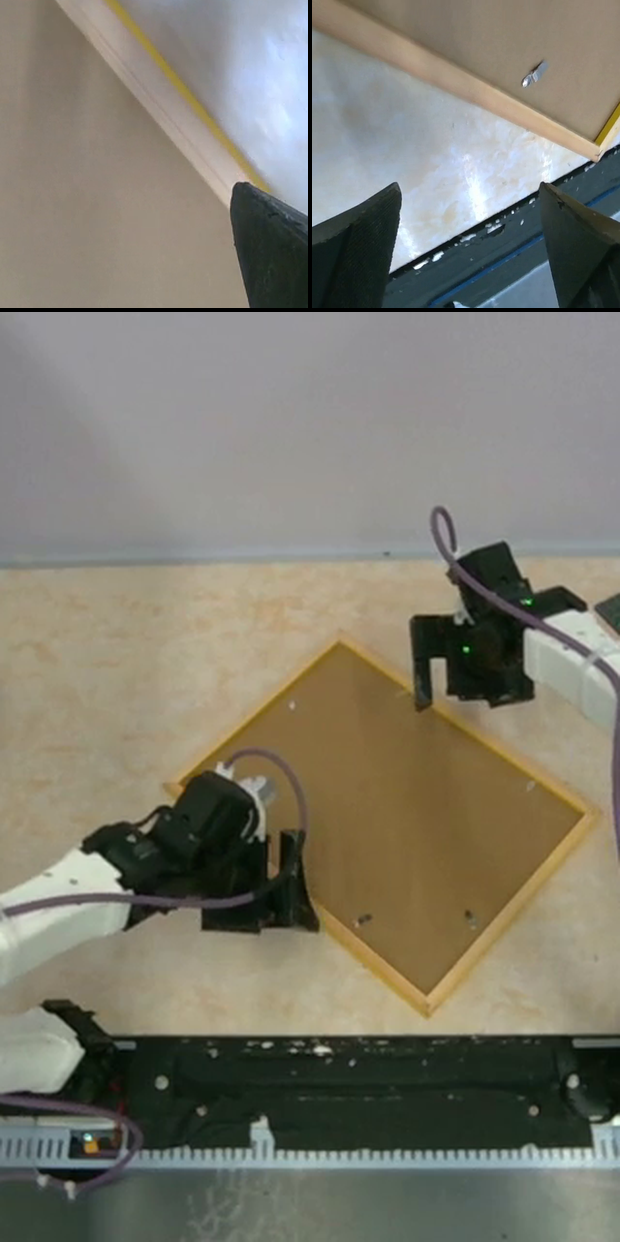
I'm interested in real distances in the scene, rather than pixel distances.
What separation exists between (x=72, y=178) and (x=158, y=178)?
0.041 m

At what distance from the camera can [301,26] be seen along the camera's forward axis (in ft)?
0.660

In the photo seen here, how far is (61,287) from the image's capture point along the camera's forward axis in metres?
0.260

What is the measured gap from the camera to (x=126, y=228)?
9.58 inches

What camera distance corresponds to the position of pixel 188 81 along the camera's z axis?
212 mm

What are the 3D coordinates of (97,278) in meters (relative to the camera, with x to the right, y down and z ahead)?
(-0.031, 0.066, 0.257)

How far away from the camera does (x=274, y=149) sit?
0.224 m

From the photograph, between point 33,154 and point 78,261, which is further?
point 78,261

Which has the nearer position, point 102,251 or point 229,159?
point 229,159

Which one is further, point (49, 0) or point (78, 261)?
point (78, 261)

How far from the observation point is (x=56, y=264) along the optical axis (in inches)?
10.00

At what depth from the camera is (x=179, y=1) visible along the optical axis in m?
0.198

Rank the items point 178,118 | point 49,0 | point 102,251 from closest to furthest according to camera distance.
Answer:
point 49,0
point 178,118
point 102,251

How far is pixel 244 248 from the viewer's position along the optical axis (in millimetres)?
141

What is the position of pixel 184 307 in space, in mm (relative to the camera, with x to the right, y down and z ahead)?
(15, 81, 263)

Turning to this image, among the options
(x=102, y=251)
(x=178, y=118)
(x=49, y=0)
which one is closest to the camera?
(x=49, y=0)

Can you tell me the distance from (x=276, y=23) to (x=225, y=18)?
21 millimetres

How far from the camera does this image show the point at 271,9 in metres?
0.198

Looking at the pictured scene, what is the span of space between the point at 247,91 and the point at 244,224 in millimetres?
87

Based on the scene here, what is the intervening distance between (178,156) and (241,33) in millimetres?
62

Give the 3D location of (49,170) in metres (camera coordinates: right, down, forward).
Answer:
(-0.051, 0.008, 0.232)

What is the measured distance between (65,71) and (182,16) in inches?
2.24
